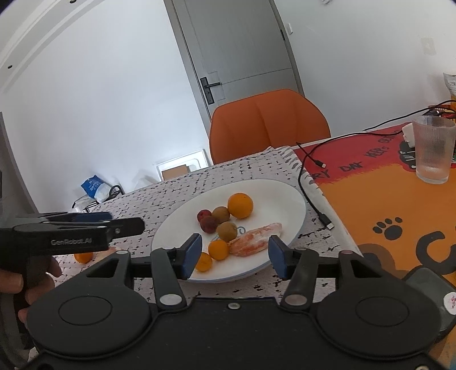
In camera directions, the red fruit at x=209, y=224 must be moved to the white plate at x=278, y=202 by 96 mm right, 32 mm up and 7 mm back.
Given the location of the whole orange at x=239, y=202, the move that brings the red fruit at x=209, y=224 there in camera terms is 43 mm right, 32 mm up and 2 mm forward.
